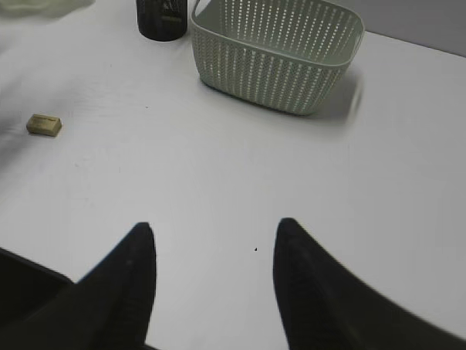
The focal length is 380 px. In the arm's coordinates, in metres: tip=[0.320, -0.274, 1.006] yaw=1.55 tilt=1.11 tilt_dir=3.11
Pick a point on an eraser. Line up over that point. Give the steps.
Eraser: pixel (44, 124)
Where the gripper would land: below the image
Offset right in the image ≈ -0.189 m
Offset up in the image ≈ 0.267 m
Image right, in the arm's axes = (cos(yaw), sin(yaw)) = (cos(1.55), sin(1.55)) = (0.021, 1.000)
Image up, in the arm's axes = (-sin(yaw), cos(yaw)) = (-1.000, 0.021)
Move = offset right · image right + offset up · image up = -0.189 · (0.021, 1.000) + 0.267 · (-1.000, 0.021) = (-0.271, -0.183) m
Target = tip + move = (0.320, -0.274) + (-0.271, -0.183) = (0.049, -0.457) m
Length of the move = √((-0.271)² + (-0.183)²) = 0.327 m
Lined up already (within 0.02 m)? 0.327 ≥ 0.02, so no
